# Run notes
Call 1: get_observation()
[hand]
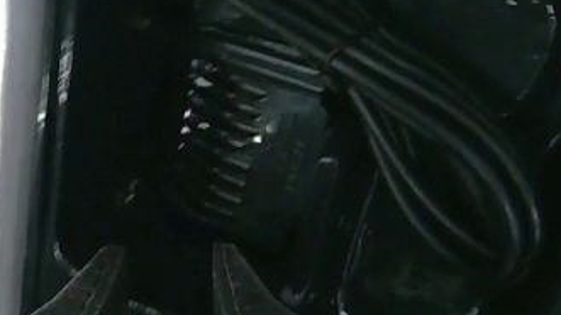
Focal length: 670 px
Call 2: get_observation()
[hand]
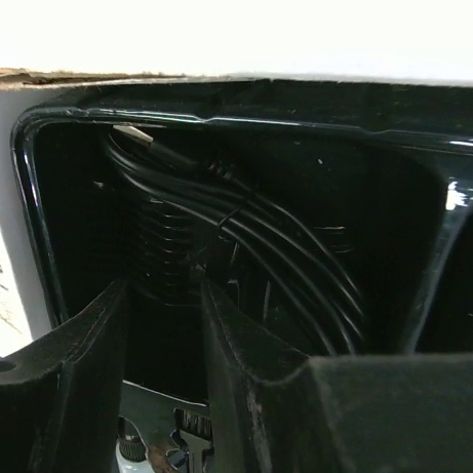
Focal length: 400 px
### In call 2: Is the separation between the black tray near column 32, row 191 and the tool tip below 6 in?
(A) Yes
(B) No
A

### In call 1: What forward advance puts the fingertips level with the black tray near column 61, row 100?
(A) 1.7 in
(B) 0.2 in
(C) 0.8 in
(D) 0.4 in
C

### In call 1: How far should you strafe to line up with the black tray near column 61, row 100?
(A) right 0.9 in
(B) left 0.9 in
B

